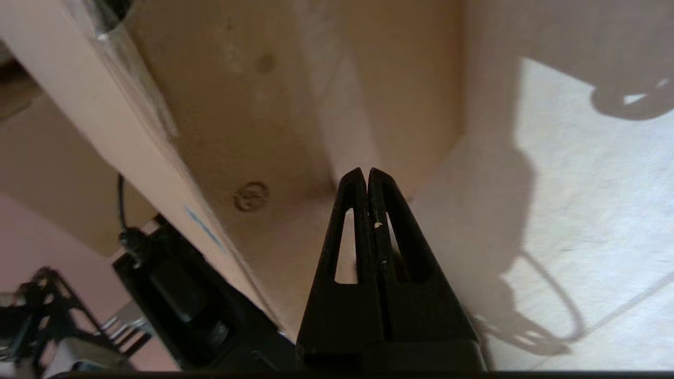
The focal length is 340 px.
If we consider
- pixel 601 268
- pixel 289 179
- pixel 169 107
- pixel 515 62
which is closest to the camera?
pixel 169 107

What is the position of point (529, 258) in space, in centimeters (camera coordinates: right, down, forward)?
(16.8, 5.9, 29.7)

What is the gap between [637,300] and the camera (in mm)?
247

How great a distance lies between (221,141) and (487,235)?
0.28m

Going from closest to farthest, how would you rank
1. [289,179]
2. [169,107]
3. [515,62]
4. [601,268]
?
[169,107], [289,179], [515,62], [601,268]

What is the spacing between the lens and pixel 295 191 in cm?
12.3

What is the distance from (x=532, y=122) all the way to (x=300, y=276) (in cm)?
15.6

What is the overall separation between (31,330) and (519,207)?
2.178 ft

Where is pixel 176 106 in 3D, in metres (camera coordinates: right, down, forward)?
(-0.040, -0.021, 0.084)

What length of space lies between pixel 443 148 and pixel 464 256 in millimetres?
200

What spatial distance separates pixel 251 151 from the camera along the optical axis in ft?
0.34

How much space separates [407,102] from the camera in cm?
16.4

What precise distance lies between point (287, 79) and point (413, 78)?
0.260 feet

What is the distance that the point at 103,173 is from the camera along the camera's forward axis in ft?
3.19

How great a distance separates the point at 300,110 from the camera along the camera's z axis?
112mm

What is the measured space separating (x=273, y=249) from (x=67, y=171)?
1065mm

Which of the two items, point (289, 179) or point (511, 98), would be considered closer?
point (289, 179)

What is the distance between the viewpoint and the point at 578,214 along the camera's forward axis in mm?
221

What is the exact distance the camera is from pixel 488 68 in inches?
7.36

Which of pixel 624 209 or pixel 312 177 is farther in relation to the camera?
pixel 624 209

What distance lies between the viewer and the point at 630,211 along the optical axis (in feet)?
0.64

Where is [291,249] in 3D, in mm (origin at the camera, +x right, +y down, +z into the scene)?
(-18, 23, 133)
